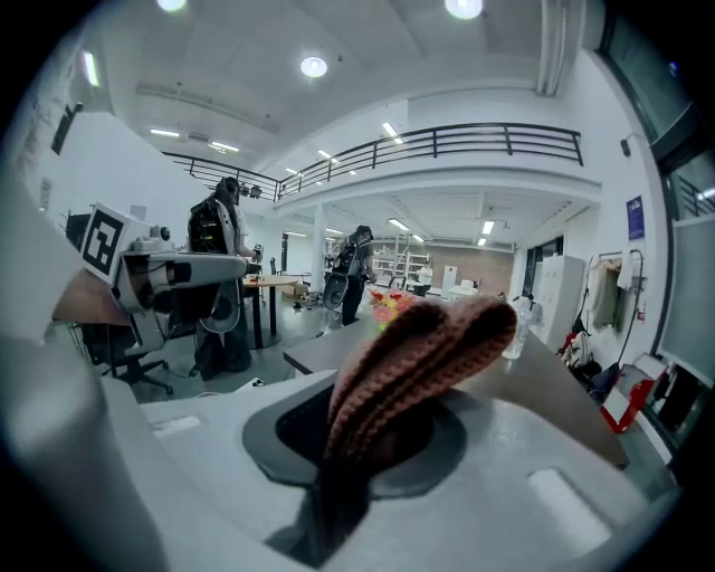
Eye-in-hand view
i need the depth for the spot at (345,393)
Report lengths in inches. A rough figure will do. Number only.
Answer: 3
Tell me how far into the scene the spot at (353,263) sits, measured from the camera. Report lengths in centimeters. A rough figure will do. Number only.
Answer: 201
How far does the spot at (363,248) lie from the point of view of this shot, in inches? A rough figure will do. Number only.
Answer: 81
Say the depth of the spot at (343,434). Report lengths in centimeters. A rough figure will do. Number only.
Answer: 7
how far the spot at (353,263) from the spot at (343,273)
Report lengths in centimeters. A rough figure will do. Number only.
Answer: 17
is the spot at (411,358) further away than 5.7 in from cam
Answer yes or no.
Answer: No.
